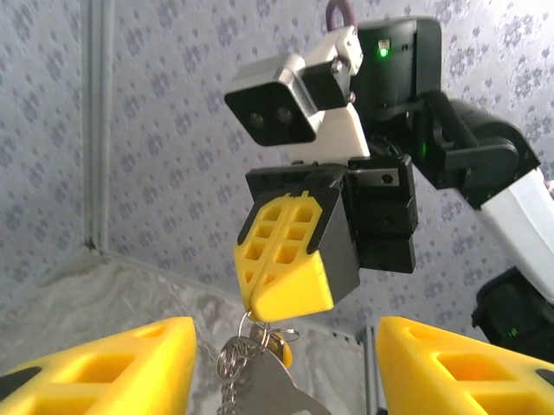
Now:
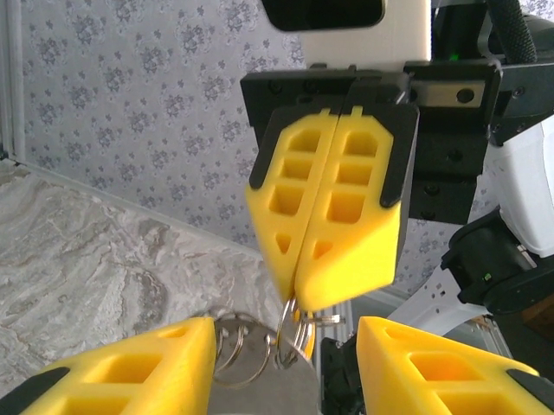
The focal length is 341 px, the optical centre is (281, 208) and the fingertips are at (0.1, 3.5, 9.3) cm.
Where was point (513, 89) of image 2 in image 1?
[466, 166]
